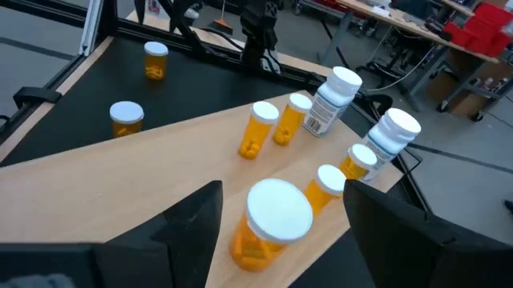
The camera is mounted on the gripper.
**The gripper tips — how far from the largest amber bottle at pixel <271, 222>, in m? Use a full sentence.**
The Euclidean distance from the gripper fingertips to the largest amber bottle at pixel <271, 222> is 0.056 m.

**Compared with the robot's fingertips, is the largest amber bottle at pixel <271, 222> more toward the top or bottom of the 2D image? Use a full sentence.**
The largest amber bottle at pixel <271, 222> is nearer the bottom of the 2D image than the robot's fingertips.

